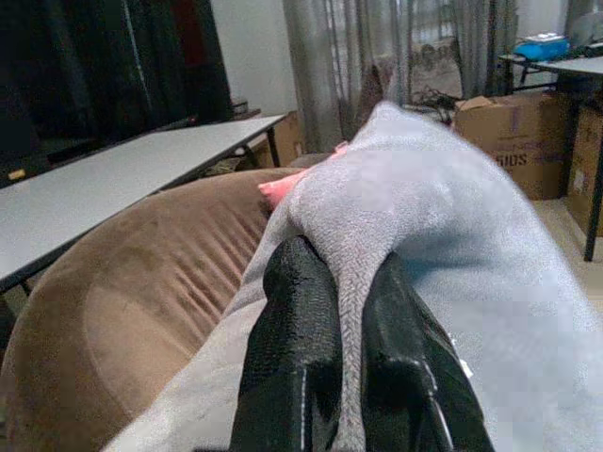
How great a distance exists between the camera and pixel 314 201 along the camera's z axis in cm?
8.6

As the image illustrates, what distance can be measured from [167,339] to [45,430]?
0.630 feet

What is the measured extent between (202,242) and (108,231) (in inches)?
6.07

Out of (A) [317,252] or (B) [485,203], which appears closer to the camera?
(A) [317,252]

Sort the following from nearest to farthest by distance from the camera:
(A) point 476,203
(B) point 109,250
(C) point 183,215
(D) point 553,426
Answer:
(D) point 553,426 → (A) point 476,203 → (B) point 109,250 → (C) point 183,215

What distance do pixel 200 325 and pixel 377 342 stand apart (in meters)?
0.606

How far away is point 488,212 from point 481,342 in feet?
0.132

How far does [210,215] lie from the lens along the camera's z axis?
75.2 centimetres

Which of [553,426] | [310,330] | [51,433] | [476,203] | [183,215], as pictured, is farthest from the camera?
[183,215]

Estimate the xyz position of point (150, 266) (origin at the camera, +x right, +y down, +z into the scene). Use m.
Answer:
(-0.243, 0.067, 0.608)

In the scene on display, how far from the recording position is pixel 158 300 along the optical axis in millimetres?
582

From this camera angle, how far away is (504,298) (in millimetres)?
113

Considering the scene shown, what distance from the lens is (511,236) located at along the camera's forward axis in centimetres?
12.5

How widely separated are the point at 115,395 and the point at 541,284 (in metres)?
0.429

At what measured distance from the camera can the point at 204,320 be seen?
63.2cm

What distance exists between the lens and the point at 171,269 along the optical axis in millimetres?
629

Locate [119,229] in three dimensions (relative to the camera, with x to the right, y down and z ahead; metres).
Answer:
(-0.306, 0.007, 0.637)

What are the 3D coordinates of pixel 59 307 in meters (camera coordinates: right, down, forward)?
(-0.311, 0.105, 0.490)

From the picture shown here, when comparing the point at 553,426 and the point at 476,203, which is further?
the point at 476,203

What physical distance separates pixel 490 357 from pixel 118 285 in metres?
0.555

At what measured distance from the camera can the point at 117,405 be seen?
1.307ft

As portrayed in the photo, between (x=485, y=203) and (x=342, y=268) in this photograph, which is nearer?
(x=342, y=268)

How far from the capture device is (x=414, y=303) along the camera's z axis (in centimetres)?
6.6
